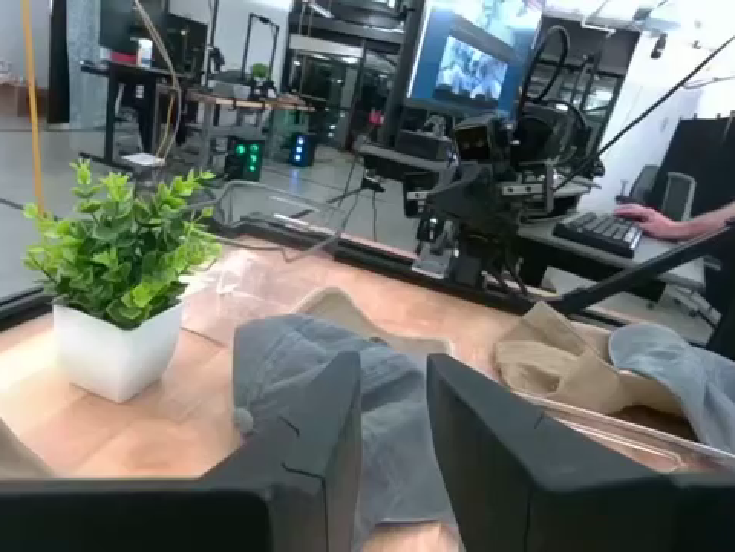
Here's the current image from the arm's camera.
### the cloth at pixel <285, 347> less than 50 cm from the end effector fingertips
Yes

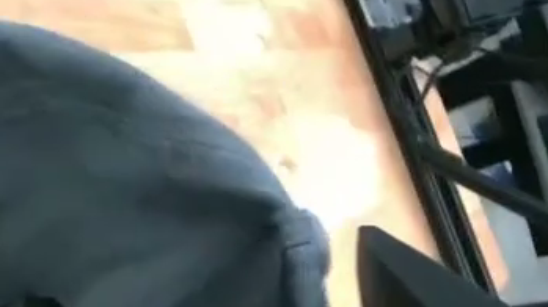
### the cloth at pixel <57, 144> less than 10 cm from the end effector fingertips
Yes

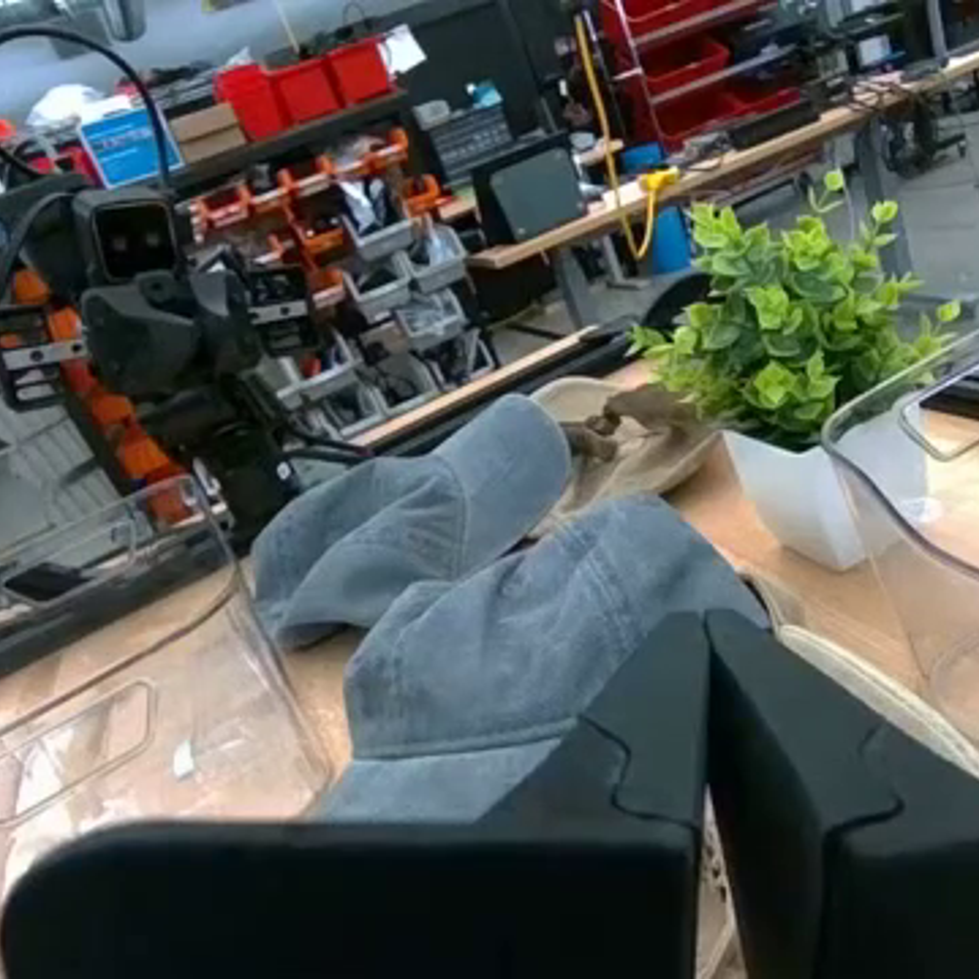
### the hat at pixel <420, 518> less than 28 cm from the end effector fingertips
No

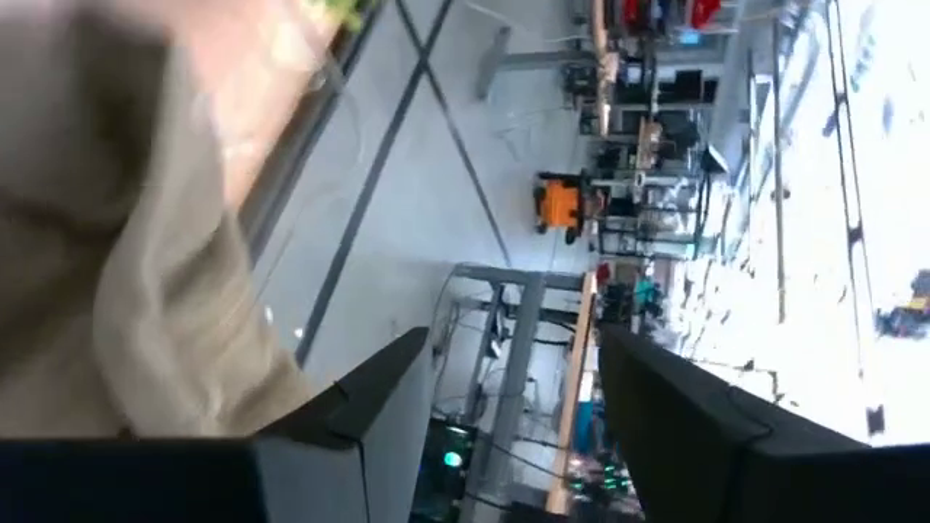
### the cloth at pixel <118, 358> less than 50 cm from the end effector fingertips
Yes

